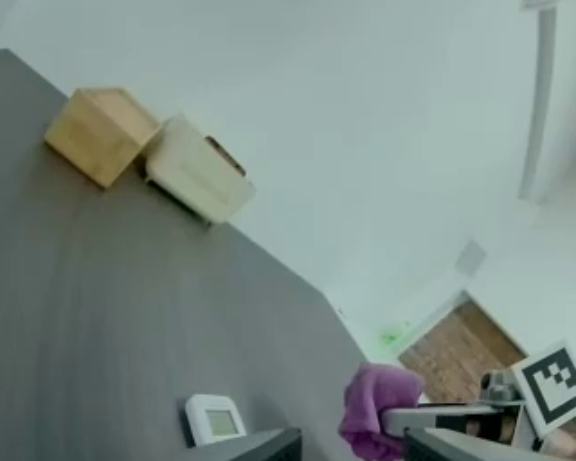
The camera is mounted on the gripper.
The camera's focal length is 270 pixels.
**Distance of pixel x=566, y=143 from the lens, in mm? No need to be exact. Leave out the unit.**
1134

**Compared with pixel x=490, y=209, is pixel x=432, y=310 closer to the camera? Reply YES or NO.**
NO

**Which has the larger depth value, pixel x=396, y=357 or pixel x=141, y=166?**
pixel x=396, y=357

